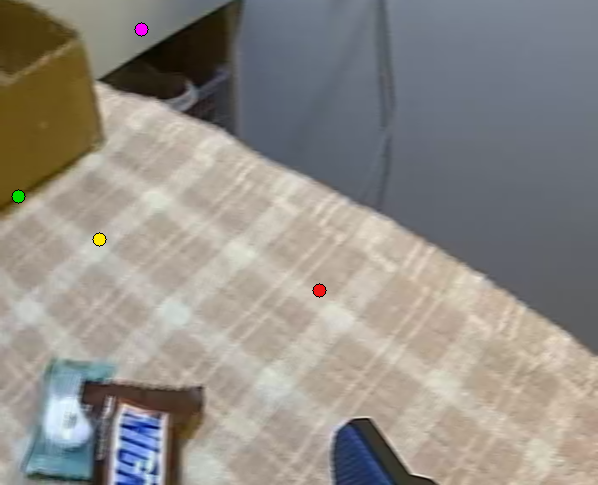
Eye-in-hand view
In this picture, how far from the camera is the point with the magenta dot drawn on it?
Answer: about 54.4 cm
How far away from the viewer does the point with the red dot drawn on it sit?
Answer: about 21.1 cm
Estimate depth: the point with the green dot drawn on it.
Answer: about 22.9 cm
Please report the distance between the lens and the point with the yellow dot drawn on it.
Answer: about 21.7 cm
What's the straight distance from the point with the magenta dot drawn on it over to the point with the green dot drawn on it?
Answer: about 38.6 cm
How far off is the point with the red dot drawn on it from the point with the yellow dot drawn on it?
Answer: about 9.7 cm
